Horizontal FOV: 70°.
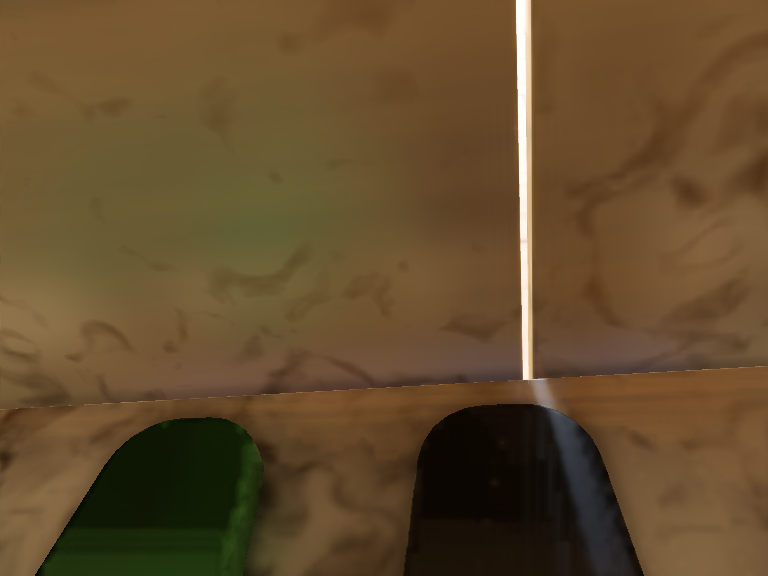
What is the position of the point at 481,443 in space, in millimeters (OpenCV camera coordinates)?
(35, 55, 194)

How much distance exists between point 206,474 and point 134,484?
0.03 metres

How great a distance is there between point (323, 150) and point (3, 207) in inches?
5.19

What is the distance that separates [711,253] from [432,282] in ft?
0.34

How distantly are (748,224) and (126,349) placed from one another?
0.27m

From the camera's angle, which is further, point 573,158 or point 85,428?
point 85,428

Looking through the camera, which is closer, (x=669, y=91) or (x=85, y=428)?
(x=669, y=91)

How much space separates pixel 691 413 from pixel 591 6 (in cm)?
15.1

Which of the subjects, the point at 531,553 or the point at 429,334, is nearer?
the point at 531,553

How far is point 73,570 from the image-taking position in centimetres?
18.2

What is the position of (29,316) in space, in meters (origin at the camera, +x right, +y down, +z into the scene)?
(-0.163, 0.013, 0.252)

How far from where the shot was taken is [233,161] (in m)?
0.20

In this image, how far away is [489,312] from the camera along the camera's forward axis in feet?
0.75

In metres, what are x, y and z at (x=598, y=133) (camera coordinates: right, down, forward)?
(0.070, -0.051, 0.179)

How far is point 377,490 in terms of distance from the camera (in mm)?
206

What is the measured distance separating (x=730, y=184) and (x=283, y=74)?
0.15m

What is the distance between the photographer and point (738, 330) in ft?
0.74

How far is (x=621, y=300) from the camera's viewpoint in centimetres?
22.1

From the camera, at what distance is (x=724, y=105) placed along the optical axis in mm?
170

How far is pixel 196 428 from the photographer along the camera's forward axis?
0.727 feet

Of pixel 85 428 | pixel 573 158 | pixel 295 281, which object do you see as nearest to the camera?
pixel 573 158

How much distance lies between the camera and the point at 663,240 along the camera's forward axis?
20.2 centimetres

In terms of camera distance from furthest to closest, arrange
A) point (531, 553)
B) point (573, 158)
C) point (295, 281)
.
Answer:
1. point (295, 281)
2. point (573, 158)
3. point (531, 553)
